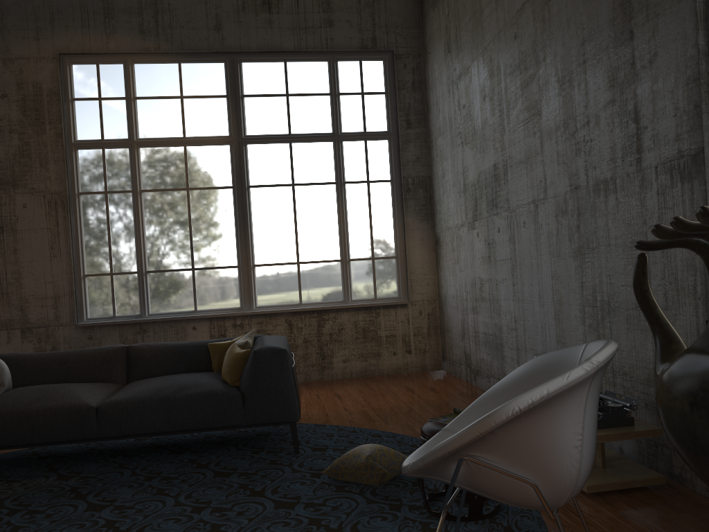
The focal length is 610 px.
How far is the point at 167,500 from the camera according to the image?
3.82m

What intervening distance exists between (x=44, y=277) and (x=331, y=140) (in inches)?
158

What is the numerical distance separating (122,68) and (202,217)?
212 cm

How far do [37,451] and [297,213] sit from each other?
4204mm

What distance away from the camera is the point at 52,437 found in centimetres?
445

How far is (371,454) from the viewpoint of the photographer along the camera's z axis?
3.86 meters

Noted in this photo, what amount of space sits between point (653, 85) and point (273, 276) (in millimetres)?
5426

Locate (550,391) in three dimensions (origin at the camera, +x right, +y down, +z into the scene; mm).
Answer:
(586, 314, 1833)

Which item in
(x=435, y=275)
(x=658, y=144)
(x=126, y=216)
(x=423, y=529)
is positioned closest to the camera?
(x=423, y=529)

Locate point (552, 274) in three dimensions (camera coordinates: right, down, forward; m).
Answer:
(1.60, -0.09, 4.97)

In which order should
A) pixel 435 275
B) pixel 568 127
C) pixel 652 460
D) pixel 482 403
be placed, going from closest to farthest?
1. pixel 482 403
2. pixel 652 460
3. pixel 568 127
4. pixel 435 275

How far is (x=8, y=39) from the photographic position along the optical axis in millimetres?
7555

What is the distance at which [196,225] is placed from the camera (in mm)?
7947

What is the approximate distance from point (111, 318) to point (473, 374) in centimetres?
454

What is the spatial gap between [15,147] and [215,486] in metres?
5.68

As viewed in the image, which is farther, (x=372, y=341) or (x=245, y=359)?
(x=372, y=341)

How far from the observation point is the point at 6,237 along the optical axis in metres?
7.55

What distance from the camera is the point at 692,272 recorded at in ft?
10.9

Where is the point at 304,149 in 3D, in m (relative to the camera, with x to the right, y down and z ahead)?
(-0.67, -1.80, 8.14)

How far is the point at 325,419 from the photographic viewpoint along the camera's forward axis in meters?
5.81

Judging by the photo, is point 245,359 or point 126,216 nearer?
point 245,359

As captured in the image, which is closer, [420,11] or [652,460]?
[652,460]

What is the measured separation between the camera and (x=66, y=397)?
15.2 ft
